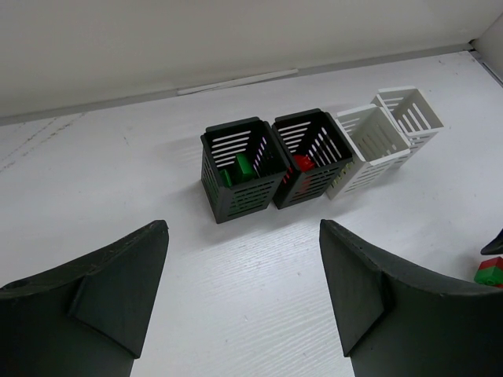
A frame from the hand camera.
Input: Suppose a robot drags the white slotted basket seen at (405, 105) a little to the right. Relative to the image, is that toward the centre or away from the centre?
(A) toward the centre (B) away from the centre
Output: (B)
Input: Would swinging the camera right bring the green brick seen at (488, 276) closer to the middle of the image?
(A) no (B) yes
Output: (B)
